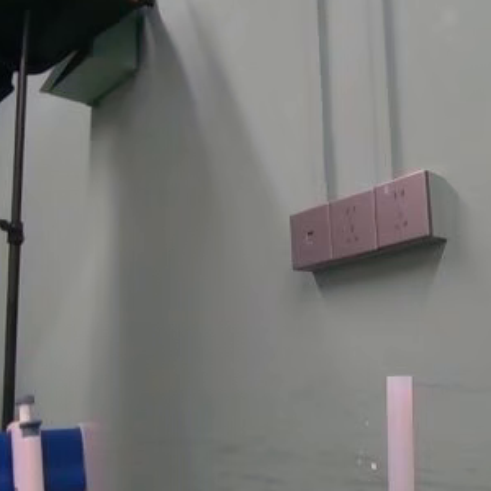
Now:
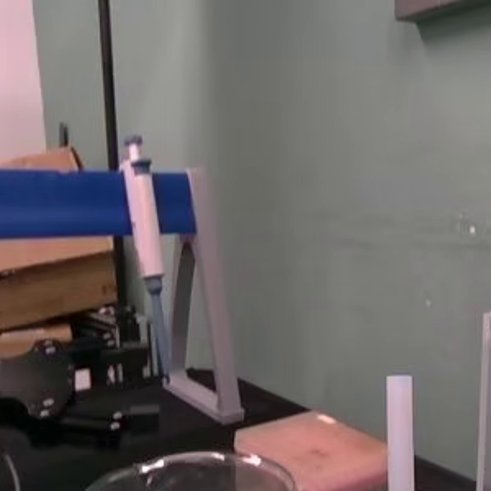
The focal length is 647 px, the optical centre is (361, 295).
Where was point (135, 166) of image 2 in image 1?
[23, 427]
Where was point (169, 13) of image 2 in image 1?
[82, 251]
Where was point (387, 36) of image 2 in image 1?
[284, 285]
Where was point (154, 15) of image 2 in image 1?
[67, 252]
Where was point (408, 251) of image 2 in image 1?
[312, 488]
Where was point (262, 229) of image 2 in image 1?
[165, 464]
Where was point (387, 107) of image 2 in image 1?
[287, 346]
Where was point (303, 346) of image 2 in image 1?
out of view
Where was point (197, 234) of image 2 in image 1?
out of view
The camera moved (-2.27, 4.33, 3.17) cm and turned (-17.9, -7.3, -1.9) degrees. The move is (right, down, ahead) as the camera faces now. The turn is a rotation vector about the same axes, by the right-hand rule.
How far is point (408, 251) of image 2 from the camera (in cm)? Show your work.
Match in image 1: (312, 488)
Lens distortion: small
Without the rotation = (312, 488) rotated by (17.9, 7.3, 1.9) degrees = (393, 280)
Parallax in y = 280 − 251 = 29 px
Pixels from centre = 280 − 295 = -15 px
Depth = (focal length × move down − pixels from centre × move ahead) ÷ parallax = (647 × 4.33 − (-15) × 3.17) ÷ 29 = (2801.51 − (-47.55)) ÷ 29 = 2849.06 ÷ 29 = 98.2 cm
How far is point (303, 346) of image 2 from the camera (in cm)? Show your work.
Match in image 1: out of view, so can't triangulate
Depth by eye ≈ 121.8 cm
